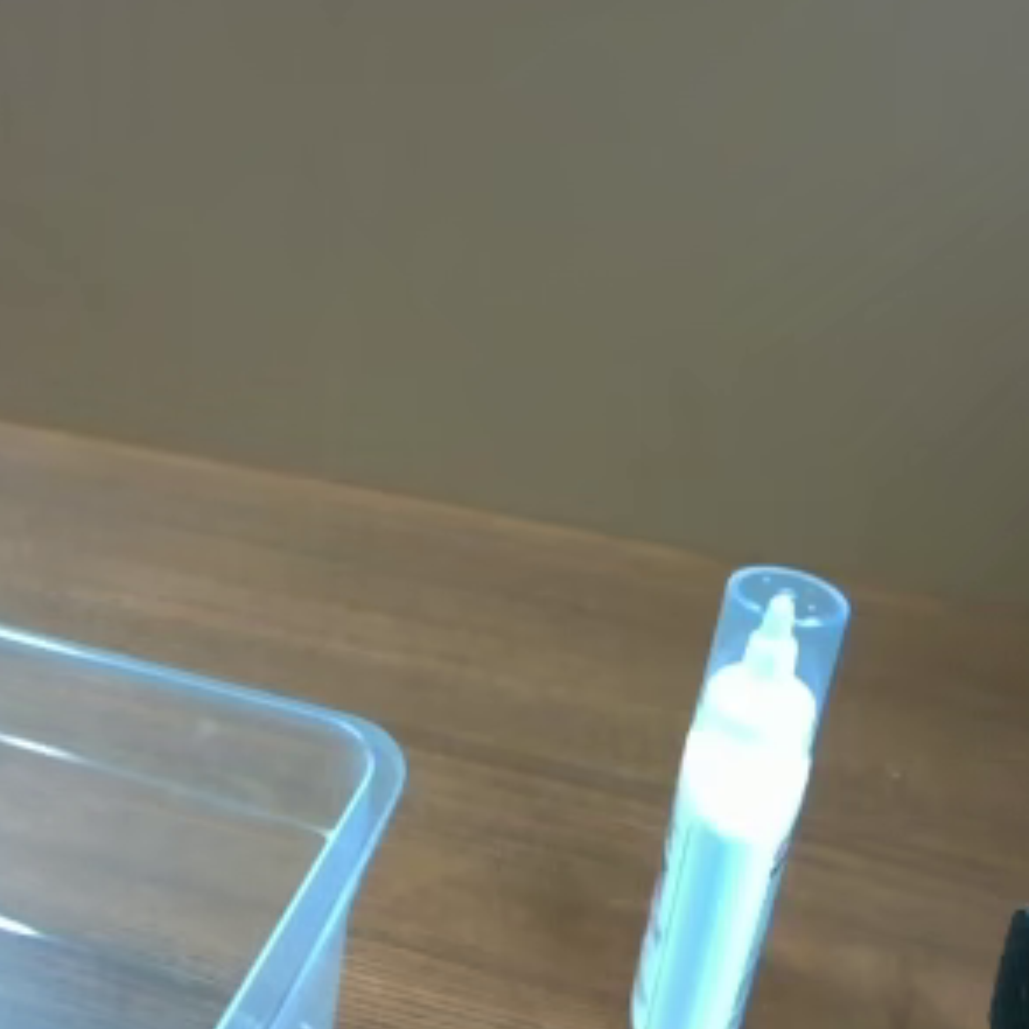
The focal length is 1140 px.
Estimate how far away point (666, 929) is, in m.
0.291
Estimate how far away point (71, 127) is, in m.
0.596
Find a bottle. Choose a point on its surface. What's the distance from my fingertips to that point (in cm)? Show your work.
Where the fingertips would meet: pixel (480, 963), depth ~ 9.5 cm
Bottle: pixel (778, 642), depth ~ 27.0 cm
Ahead = object depth - fingertip depth = 27.0 - 9.5 = 17.5 cm
Right of the fingertips ~ 7.0 cm
Down from the fingertips ~ -1.2 cm
Straight-line distance = sqrt(ahead**2 + right**2 + down**2) = sqrt(17.5**2 + 7.0**2 + (-1.2)**2) = 18.9 cm
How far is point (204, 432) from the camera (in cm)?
65.8
